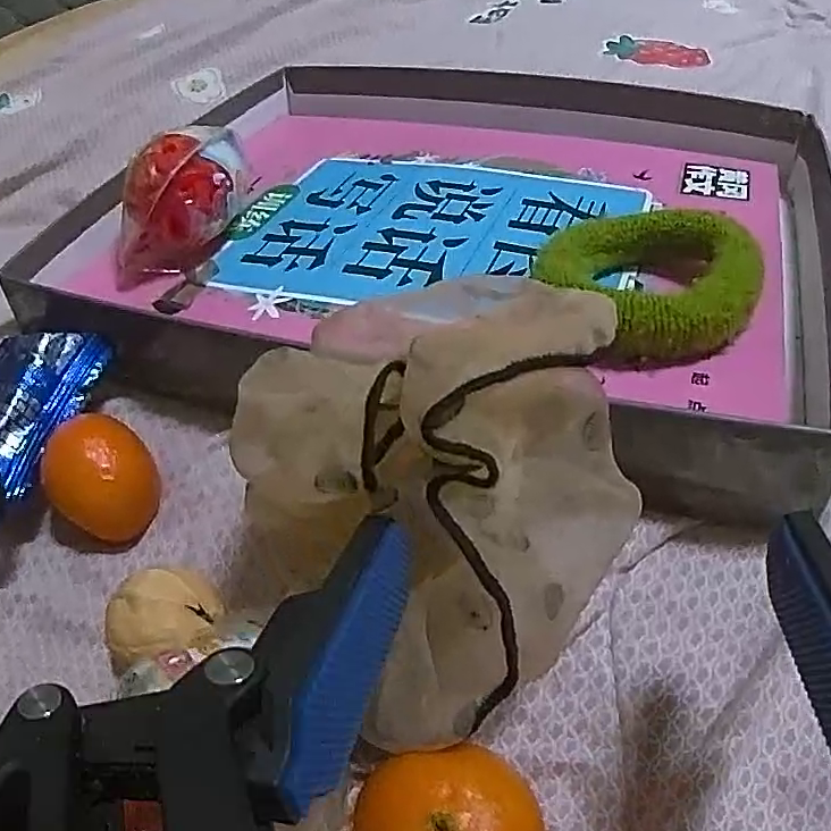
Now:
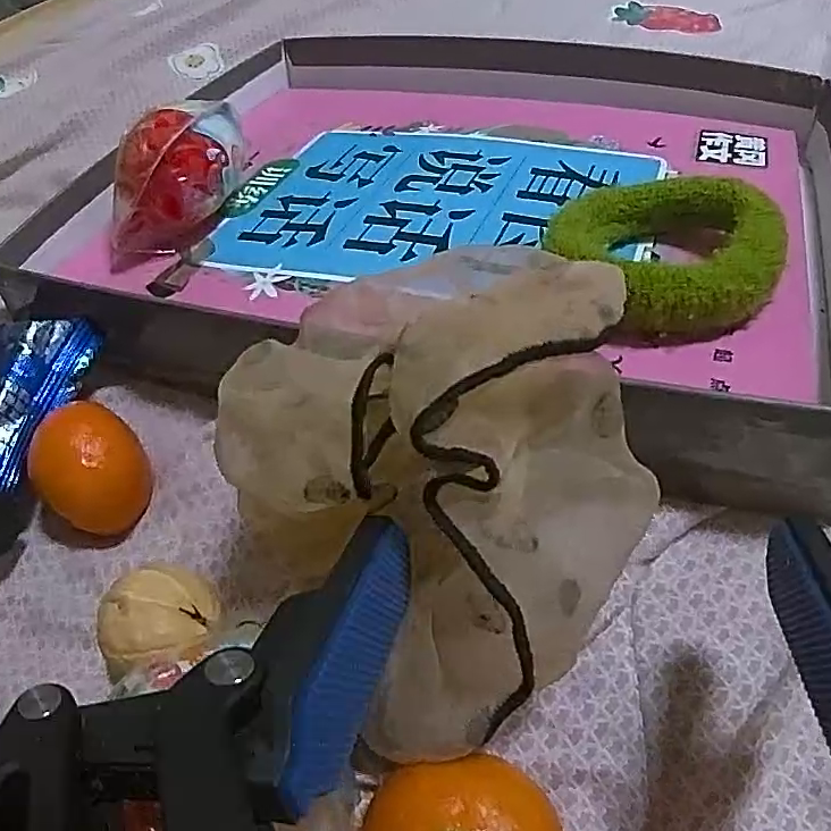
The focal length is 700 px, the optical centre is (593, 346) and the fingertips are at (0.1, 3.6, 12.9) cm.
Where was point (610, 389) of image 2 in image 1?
[599, 407]
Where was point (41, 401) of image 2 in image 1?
[51, 410]
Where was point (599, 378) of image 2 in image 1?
[590, 396]
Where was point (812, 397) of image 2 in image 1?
[784, 418]
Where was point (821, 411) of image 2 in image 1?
[792, 430]
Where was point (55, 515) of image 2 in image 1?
[64, 521]
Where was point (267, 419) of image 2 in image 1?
[282, 420]
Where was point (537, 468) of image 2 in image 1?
[531, 476]
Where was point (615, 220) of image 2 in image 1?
[602, 250]
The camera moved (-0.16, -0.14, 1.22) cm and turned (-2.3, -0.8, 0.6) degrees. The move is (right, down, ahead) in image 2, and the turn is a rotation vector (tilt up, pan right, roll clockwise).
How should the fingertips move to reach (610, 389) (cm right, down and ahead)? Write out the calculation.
In image 1: (599, 407)
Lens distortion: too large to triangulate
Estimated depth ≈ 11.8 cm
Right of the camera = (x − centre x) × depth / focal length = (610 − 593) × 11.8 / 700 = 0.3 cm
Down from the camera = (y − centre y) × depth / focal length = (389 − 346) × 11.8 / 700 = 0.7 cm
From the fingertips = (right, down, depth) − fingertips = (0.3, 0.7, 11.8) − (0.1, 3.6, 12.9) = (0.2, -2.9, -1.1) cm
Between the fingers? no
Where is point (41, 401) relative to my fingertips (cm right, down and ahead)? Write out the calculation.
In image 1: (51, 410)
Lens distortion: too large to triangulate
Estimated depth ≈ 15.7 cm
Right of the camera ≈ -16.2 cm
Down from the camera ≈ 1.6 cm
From the fingertips = (right, down, depth) − fingertips = (-16.2, 1.6, 15.7) − (0.1, 3.6, 12.9) = (-16.3, -2.0, 2.8) cm
Between the fingers? no
